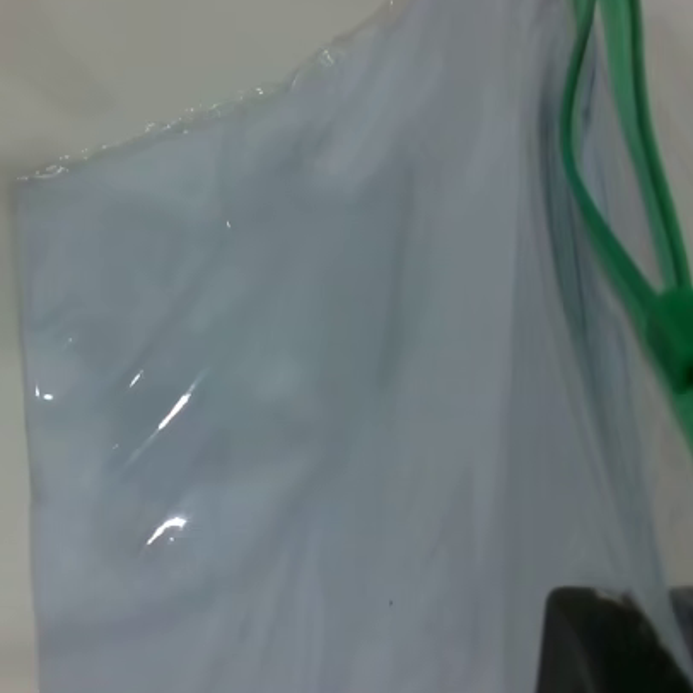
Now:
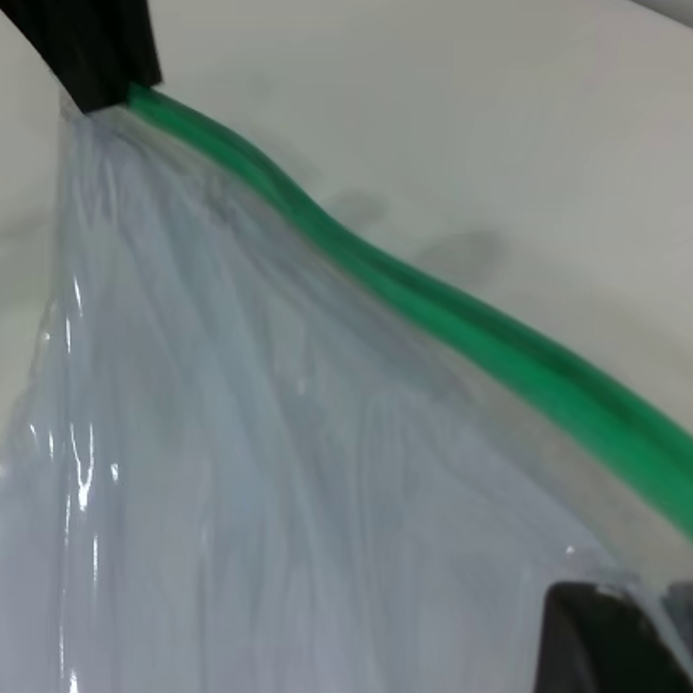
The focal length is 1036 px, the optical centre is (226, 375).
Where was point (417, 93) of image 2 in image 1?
out of view
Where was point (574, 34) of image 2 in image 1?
out of view
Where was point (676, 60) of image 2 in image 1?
out of view
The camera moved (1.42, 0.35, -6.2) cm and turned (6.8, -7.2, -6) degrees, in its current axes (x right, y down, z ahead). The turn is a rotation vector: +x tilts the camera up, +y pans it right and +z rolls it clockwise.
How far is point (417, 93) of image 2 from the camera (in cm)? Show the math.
In image 1: out of view, so can't triangulate
Depth by eye: about 47.7 cm
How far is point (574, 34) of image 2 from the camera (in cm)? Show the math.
In image 1: out of view, so can't triangulate
Depth by eye: about 47.0 cm
